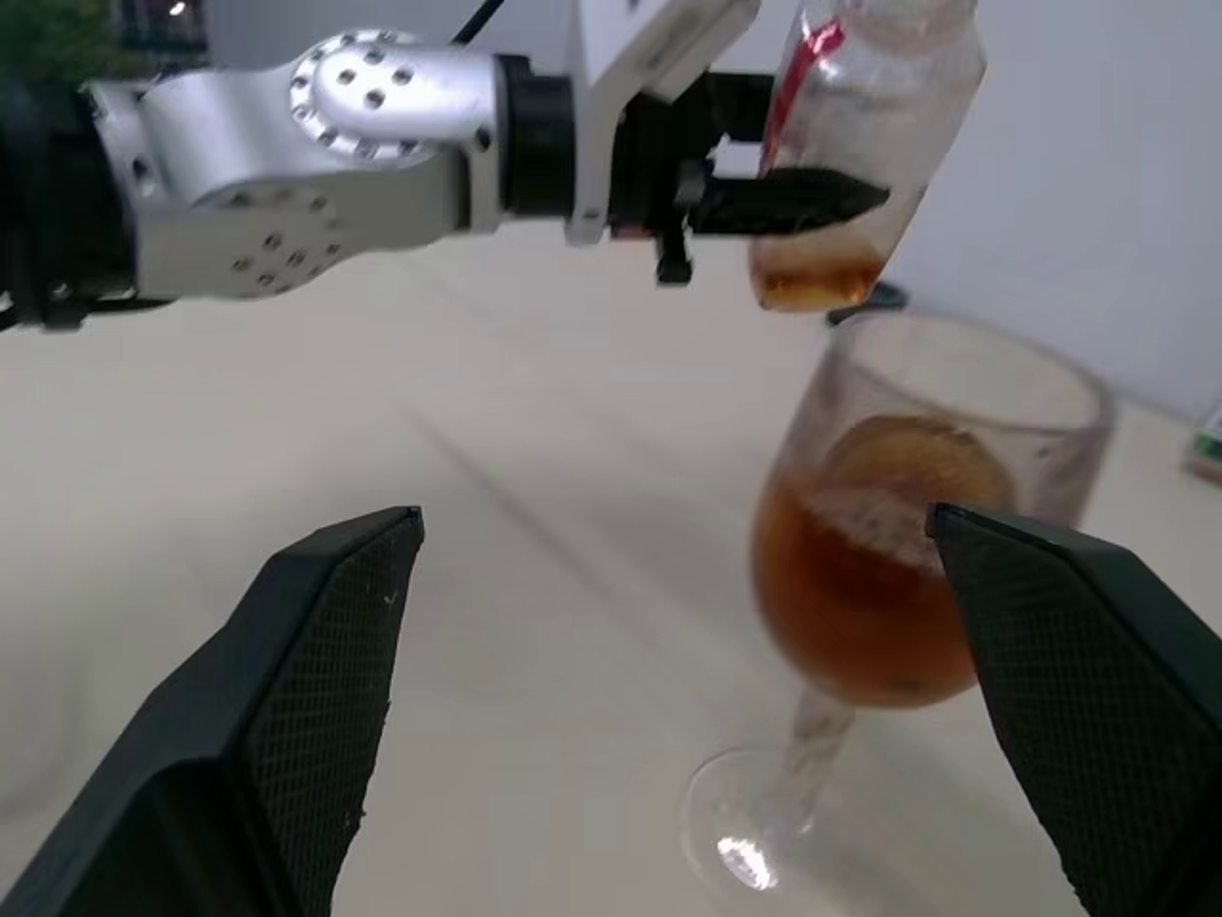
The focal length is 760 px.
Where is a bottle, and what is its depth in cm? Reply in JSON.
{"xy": [881, 77], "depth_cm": 22.1}
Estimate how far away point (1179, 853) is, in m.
0.062
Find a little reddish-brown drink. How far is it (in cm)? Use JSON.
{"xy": [860, 610], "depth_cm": 16.1}
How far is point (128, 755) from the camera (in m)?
0.056
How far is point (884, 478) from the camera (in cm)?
15.5
